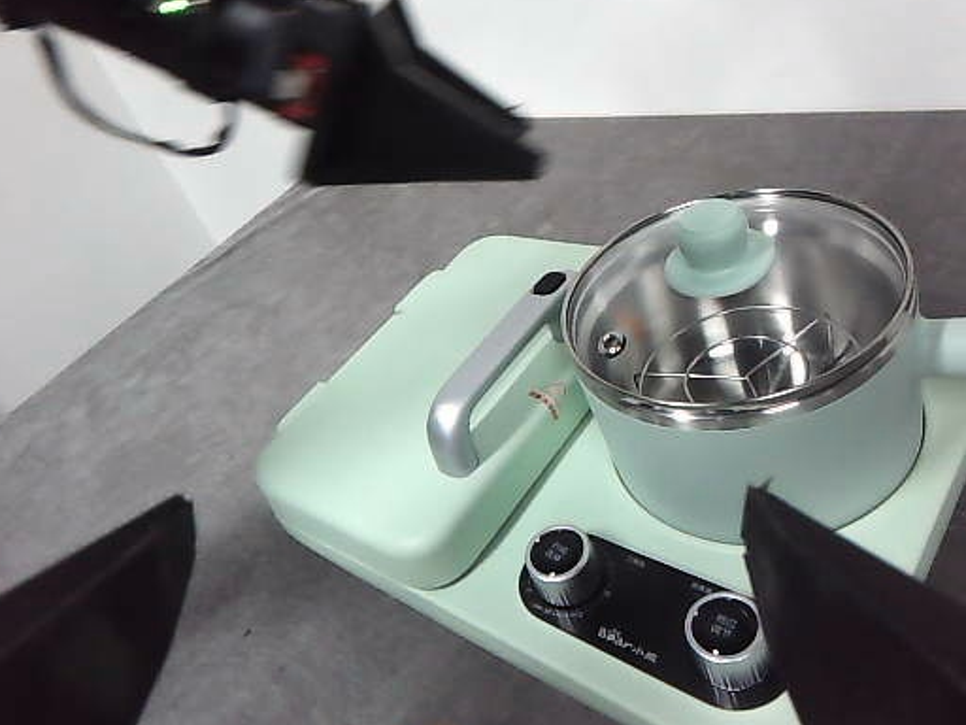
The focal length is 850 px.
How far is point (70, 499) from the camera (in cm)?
71.2
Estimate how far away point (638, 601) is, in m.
0.390
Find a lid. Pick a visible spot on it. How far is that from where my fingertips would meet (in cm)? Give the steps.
Where the fingertips would meet: pixel (474, 520), depth: about 12.3 cm
Lid: pixel (744, 308), depth: about 38.1 cm
Forward = object depth - fingertip depth = 38.1 - 12.3 = 25.8 cm
Right of the fingertips: about 12.2 cm
Down from the fingertips: about -3.3 cm
Straight-line distance = sqrt(forward^2 + right^2 + down^2) = sqrt(25.8^2 + 12.2^2 + (-3.3)^2) = 28.7 cm
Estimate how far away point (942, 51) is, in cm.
67.6
